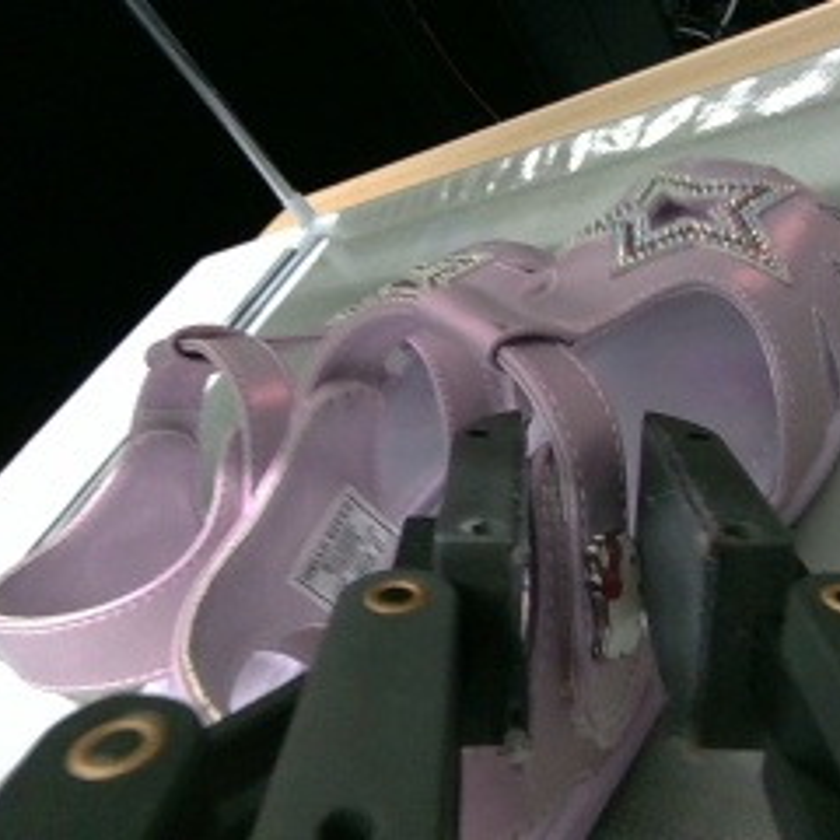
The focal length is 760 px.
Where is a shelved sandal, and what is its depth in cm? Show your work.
Pixel: (103, 638)
Endpoints: (40, 685), (268, 350)
Size in the image = √((268 - 40)² + (685 - 350)²) = 405 px
Real size ≈ 7.4 cm
Depth = focal length × real size / size in the image = 760 × 7.4 / 405 = 13.9 cm
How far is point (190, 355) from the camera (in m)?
0.163
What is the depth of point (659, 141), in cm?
26.8
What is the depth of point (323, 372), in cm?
14.1
